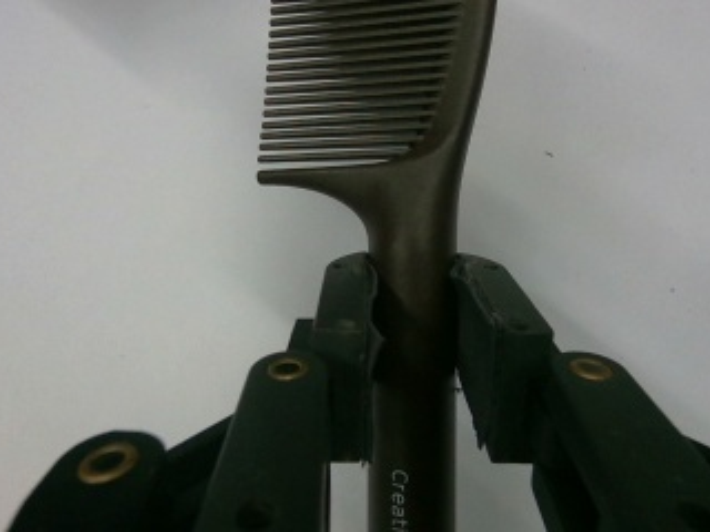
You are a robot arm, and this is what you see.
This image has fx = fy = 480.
Say which is more distant from the camera: the spot at pixel 444,329 or the spot at pixel 571,167.
Answer: the spot at pixel 571,167
Say which is more distant from the camera: the spot at pixel 640,21 or the comb @ 402,123.
Answer: the spot at pixel 640,21
Say which is more distant from the camera: the spot at pixel 442,47 or the spot at pixel 5,169.
Answer: the spot at pixel 5,169
Say which is more distant from the camera: the spot at pixel 560,267 or the spot at pixel 36,191.
Answer: the spot at pixel 36,191
